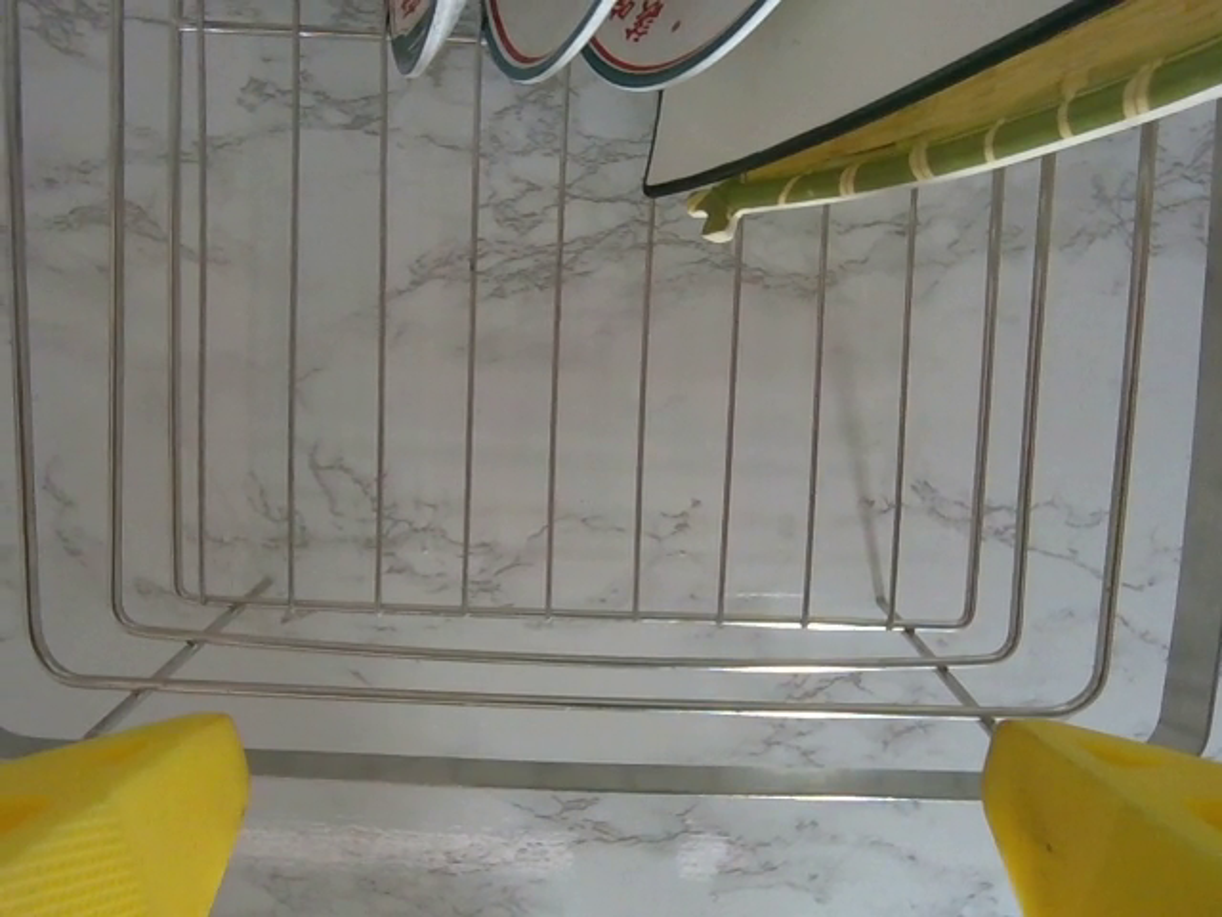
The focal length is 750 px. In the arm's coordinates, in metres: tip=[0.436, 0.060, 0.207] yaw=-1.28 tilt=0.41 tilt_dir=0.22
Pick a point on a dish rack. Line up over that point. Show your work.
Dish rack: at (556, 652)
Going straight down, the gripper lands at: (602, 550)
Gap right in the image ~ -0.017 m
Gap up in the image ~ -0.039 m
Image right, in the arm's axes = (cos(yaw), sin(yaw)) = (cos(-1.28), sin(-1.28)) = (0.287, -0.958)
Image up, in the arm's axes = (-sin(yaw), cos(yaw)) = (0.958, 0.287)
Move = gap right * image right + gap up * image up = -0.017 * (0.287, -0.958) + (-0.039) * (0.958, 0.287) = (-0.042, 0.005) m
Target = tip + move = (0.436, 0.060) + (-0.042, 0.005) = (0.394, 0.065) m
Length of the move = sqrt((-0.042)**2 + 0.005**2) = 0.042 m
Lined up to begin with (within 0.02 m)? 0.042 >= 0.02, so no
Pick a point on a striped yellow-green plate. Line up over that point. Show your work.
Striped yellow-green plate: at (955, 151)
Going straight down, the gripper lands at: (602, 550)
Gap right in the image ~ 0.084 m
Gap up in the image ~ 0.110 m
Image right, in the arm's axes = (cos(yaw), sin(yaw)) = (cos(-1.28), sin(-1.28)) = (0.287, -0.958)
Image up, in the arm's axes = (-sin(yaw), cos(yaw)) = (0.958, 0.287)
Move = gap right * image right + gap up * image up = 0.084 * (0.287, -0.958) + 0.110 * (0.958, 0.287) = (0.129, -0.049) m
Target = tip + move = (0.436, 0.060) + (0.129, -0.049) = (0.565, 0.011) m
Length of the move = sqrt(0.129**2 + (-0.049)**2) = 0.138 m
Lined up to begin with (within 0.02 m)? 0.138 >= 0.02, so no
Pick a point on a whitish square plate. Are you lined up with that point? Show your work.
Whitish square plate: at (860, 98)
Going straight down, the gripper lands at: (602, 550)
Gap right in the image ~ 0.059 m
Gap up in the image ~ 0.119 m
Image right, in the arm's axes = (cos(yaw), sin(yaw)) = (cos(-1.28), sin(-1.28)) = (0.287, -0.958)
Image up, in the arm's axes = (-sin(yaw), cos(yaw)) = (0.958, 0.287)
Move = gap right * image right + gap up * image up = 0.059 * (0.287, -0.958) + 0.119 * (0.958, 0.287) = (0.131, -0.022) m
Target = tip + move = (0.436, 0.060) + (0.131, -0.022) = (0.567, 0.038) m
Length of the move = sqrt(0.131**2 + (-0.022)**2) = 0.133 m
Lined up (within 0.02 m)? 0.133 >= 0.02, so no
